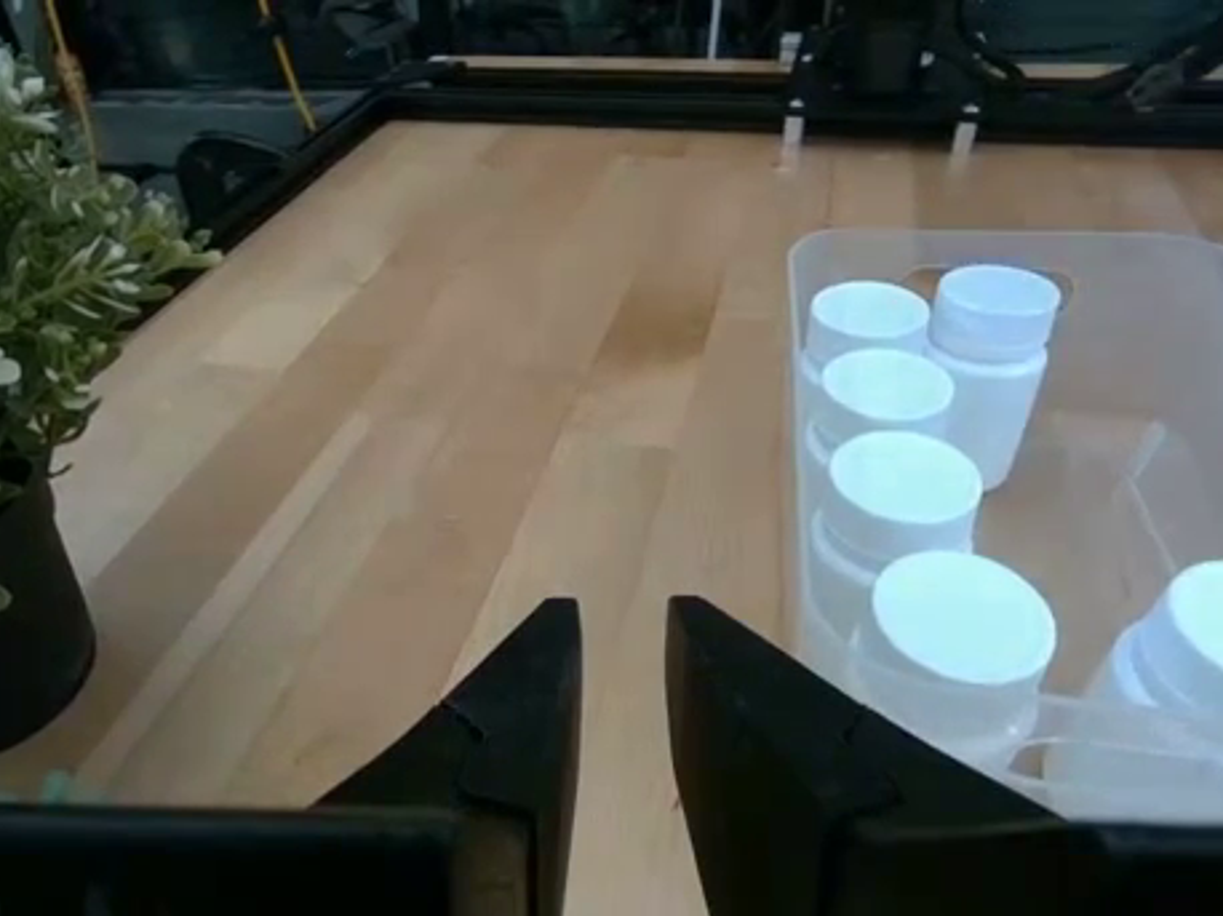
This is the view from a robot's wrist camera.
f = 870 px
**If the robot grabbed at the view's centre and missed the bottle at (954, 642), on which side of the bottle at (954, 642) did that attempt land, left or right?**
Left.

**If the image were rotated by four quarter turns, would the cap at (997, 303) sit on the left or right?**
Right.

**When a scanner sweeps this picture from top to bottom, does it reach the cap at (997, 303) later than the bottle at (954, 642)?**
No.

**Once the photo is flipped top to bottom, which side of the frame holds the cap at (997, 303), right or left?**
Right.

